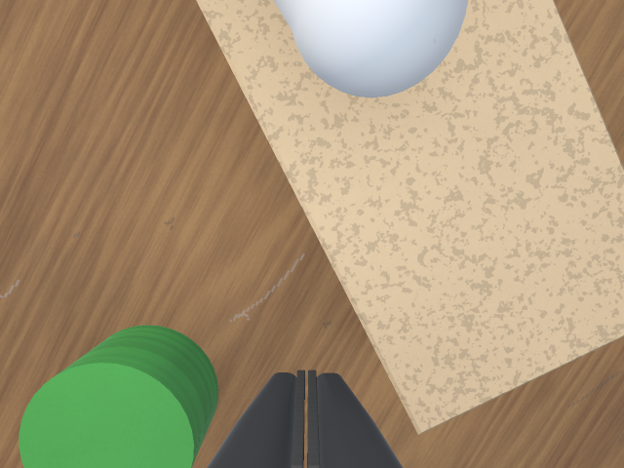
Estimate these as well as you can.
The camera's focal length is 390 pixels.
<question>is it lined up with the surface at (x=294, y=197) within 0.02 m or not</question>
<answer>No</answer>
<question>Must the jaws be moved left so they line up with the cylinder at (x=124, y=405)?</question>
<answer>Yes</answer>
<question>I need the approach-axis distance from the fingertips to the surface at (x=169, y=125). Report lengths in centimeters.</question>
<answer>Around 2.4 cm</answer>
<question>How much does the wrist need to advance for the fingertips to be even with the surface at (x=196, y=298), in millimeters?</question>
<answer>Around 23 mm</answer>
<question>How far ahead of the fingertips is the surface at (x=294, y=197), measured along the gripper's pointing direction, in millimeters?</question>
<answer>Around 24 mm</answer>
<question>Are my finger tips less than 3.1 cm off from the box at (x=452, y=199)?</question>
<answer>No</answer>
